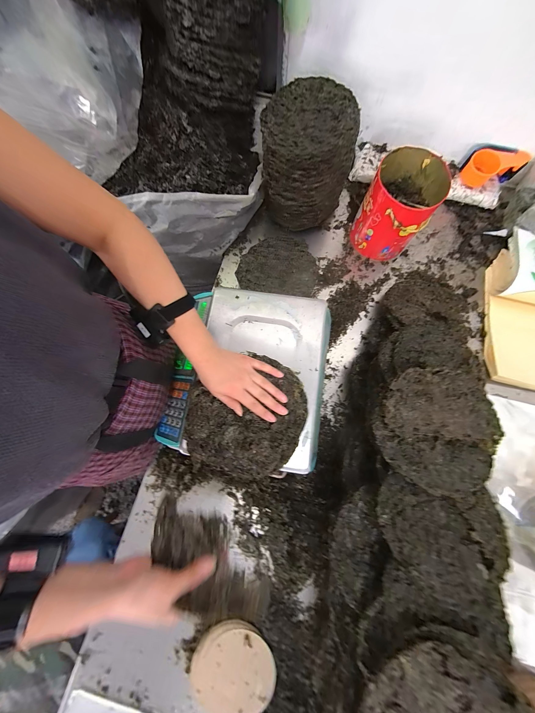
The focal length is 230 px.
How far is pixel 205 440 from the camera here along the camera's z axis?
15.22 inches

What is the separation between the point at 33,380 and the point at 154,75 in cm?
79.2

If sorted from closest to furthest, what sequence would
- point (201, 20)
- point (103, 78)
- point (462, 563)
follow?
point (462, 563) < point (201, 20) < point (103, 78)

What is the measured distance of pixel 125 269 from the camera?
306mm

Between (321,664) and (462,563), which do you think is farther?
(321,664)

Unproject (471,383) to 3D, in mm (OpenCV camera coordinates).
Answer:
(373, 49, 425)

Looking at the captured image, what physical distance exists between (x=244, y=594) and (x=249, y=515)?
0.784ft

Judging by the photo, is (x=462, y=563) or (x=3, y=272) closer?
(x=3, y=272)

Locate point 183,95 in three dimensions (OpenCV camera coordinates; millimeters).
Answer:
(-189, -587, 524)

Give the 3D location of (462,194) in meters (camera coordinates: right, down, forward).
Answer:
(0.582, -0.482, 0.694)

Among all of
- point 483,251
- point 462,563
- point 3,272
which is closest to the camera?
point 3,272

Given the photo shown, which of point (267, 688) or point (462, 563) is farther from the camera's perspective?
point (267, 688)

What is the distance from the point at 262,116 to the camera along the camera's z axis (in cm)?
49.8

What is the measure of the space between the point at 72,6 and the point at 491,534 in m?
1.243

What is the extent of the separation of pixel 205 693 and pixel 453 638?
1.585 ft

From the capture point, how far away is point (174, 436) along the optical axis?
45.3 centimetres

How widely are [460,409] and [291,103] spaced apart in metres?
0.705

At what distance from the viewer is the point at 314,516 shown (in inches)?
20.67

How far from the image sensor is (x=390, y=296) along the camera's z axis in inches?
23.59

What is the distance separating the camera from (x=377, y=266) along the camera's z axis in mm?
672

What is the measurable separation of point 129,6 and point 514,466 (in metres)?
1.281

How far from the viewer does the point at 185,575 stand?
306 millimetres

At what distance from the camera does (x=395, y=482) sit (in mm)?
389
